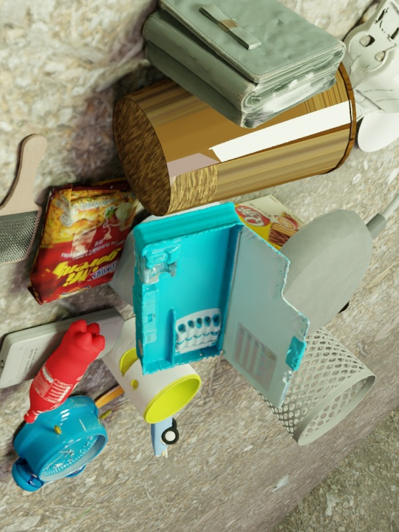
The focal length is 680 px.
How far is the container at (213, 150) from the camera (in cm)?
57.4
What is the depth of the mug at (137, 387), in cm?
82.8
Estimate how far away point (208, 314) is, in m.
0.60
